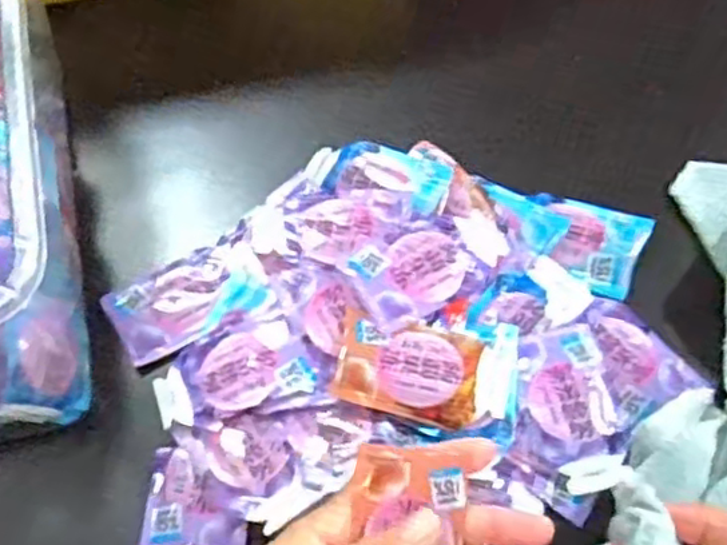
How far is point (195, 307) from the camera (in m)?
0.401
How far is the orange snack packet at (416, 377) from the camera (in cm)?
37.0
